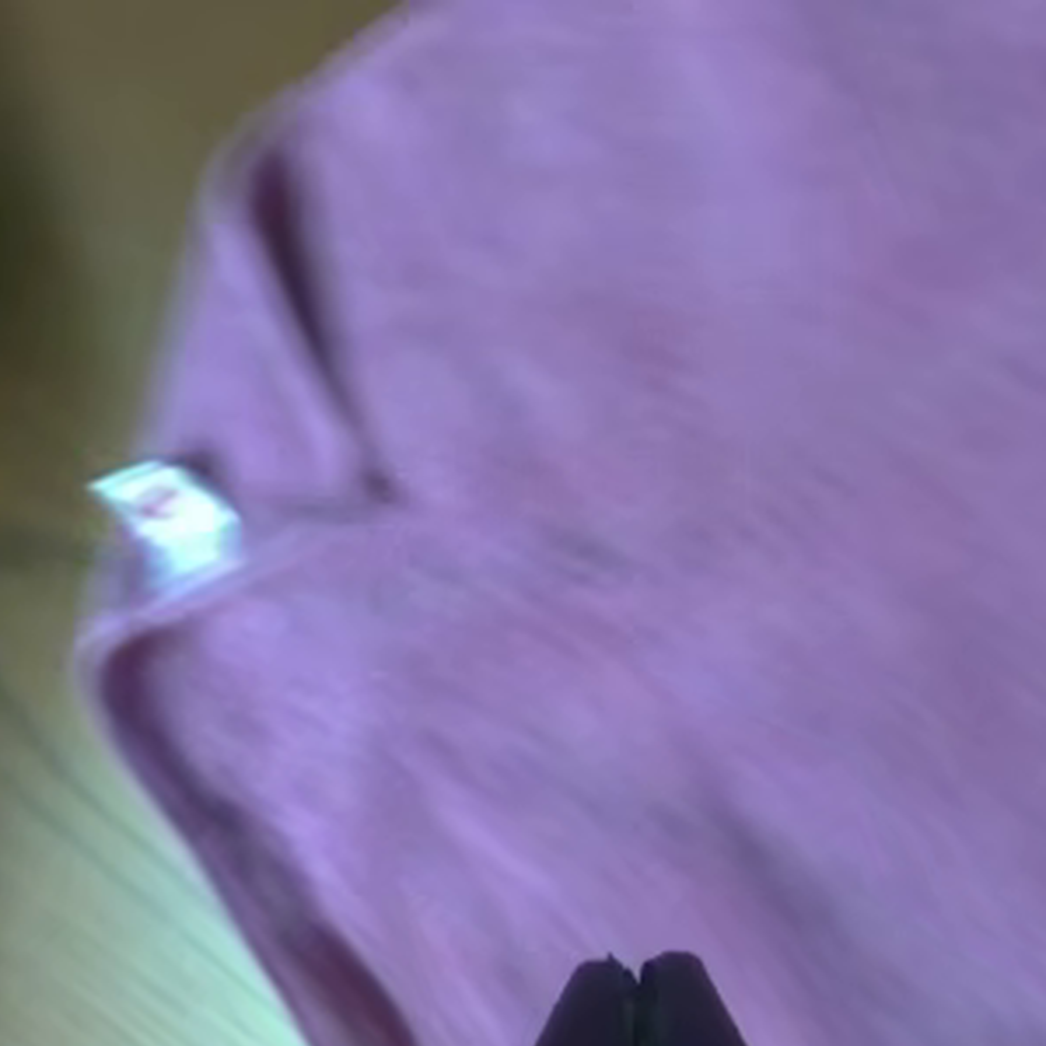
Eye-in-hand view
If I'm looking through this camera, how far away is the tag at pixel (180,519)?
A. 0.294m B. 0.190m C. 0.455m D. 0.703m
A
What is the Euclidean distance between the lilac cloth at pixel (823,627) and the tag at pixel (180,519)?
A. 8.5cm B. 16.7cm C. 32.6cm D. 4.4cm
B
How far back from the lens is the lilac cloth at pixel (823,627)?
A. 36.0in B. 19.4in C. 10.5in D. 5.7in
C
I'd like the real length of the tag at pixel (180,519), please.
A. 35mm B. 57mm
A
